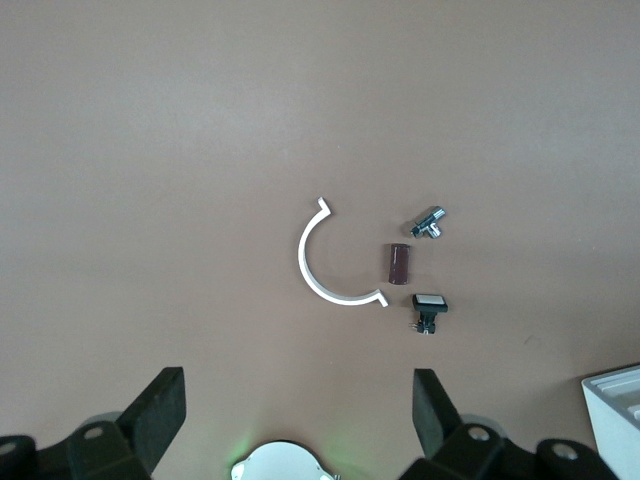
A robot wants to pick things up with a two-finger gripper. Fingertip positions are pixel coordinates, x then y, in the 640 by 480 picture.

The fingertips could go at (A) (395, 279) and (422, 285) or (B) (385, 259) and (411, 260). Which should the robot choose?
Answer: B

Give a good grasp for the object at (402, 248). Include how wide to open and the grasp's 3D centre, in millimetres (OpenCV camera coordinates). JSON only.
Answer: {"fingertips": [[383, 261], [413, 263]], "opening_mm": 47, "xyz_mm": [120, 29, 620]}

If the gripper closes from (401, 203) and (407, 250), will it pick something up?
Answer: No

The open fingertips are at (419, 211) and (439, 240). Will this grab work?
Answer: Yes

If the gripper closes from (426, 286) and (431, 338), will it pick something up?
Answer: Yes

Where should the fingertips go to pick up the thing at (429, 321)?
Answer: [[404, 309], [453, 308]]

